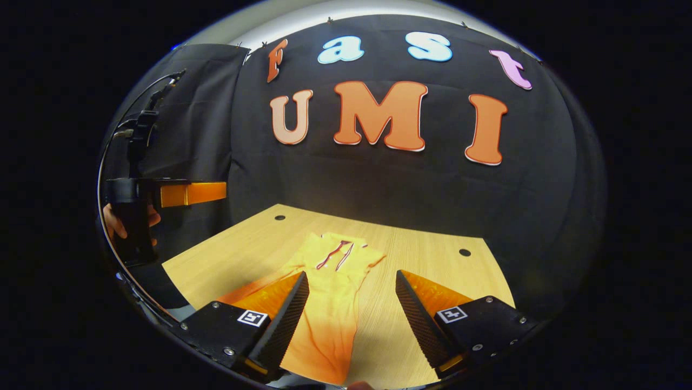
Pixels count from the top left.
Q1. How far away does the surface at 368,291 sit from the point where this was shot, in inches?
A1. 13.7 inches

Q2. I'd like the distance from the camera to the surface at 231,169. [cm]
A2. 81.8 centimeters

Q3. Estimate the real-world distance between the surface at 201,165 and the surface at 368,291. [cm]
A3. 109.1 centimeters

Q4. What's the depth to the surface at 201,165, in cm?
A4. 73.8 centimeters

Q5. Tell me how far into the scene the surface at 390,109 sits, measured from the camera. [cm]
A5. 53.3 centimeters

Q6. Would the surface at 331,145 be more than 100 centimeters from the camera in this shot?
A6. no

